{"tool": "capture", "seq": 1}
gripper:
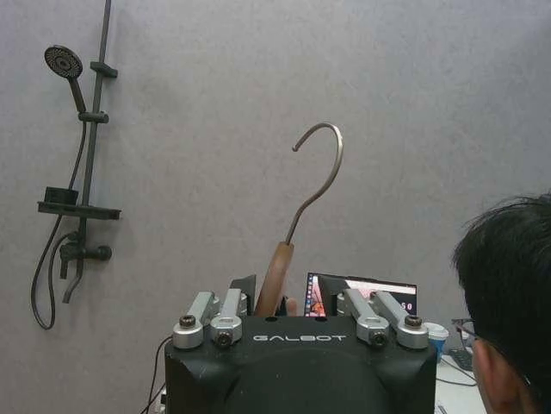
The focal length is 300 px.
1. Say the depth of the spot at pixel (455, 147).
41.2 inches
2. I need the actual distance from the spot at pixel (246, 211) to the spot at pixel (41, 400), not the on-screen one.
41.8 inches
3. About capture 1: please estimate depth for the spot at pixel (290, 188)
42.4 inches
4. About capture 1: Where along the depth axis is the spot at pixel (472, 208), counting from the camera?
40.7 inches
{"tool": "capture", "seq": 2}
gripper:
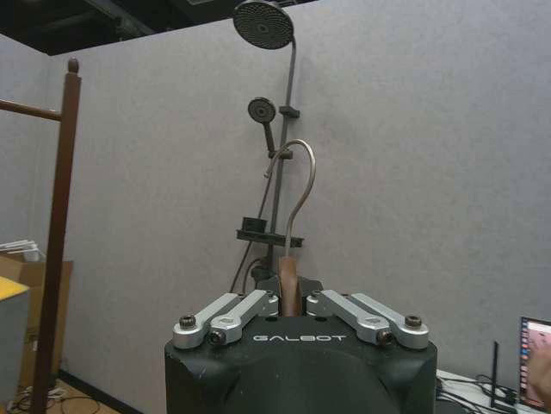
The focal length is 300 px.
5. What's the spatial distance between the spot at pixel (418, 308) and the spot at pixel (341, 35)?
42.8 inches
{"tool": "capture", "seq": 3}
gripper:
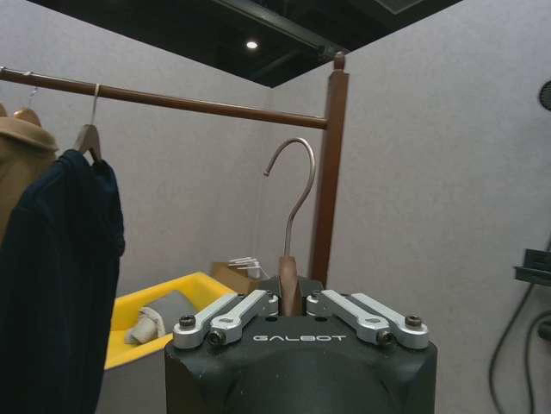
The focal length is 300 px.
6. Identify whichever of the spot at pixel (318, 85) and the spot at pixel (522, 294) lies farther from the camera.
the spot at pixel (318, 85)
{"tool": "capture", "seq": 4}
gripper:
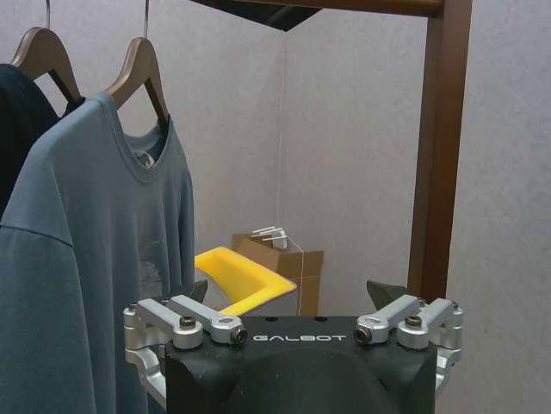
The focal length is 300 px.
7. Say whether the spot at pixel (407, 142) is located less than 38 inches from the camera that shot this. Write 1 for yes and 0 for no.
0
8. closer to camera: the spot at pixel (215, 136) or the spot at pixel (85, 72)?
the spot at pixel (85, 72)
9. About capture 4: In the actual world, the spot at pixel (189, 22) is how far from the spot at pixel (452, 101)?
66.8 inches
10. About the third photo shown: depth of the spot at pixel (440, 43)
42.1 inches
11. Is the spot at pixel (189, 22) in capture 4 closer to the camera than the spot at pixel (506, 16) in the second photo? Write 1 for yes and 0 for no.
0
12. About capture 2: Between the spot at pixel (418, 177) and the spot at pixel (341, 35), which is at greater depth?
the spot at pixel (341, 35)
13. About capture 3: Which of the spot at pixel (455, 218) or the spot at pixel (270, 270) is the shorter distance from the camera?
the spot at pixel (455, 218)
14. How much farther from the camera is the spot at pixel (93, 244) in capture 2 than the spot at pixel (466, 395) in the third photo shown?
36.5 inches
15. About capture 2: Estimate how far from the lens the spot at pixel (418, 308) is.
39.8 inches
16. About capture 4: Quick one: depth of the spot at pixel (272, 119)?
77.7 inches
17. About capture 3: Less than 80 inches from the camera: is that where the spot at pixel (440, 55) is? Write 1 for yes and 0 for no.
1
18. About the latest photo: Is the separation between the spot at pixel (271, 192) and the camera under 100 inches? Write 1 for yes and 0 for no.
1
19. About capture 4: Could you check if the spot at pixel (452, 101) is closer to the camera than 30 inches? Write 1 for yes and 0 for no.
1
